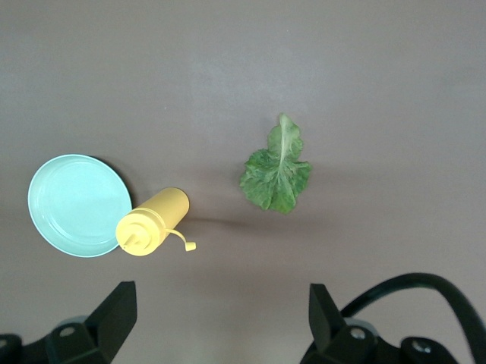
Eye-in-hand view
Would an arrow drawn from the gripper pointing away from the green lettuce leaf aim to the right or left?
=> Left
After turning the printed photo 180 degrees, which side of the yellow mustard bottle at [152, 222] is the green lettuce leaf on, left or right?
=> Left
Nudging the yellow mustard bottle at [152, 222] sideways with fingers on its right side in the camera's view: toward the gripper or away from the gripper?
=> Away from the gripper
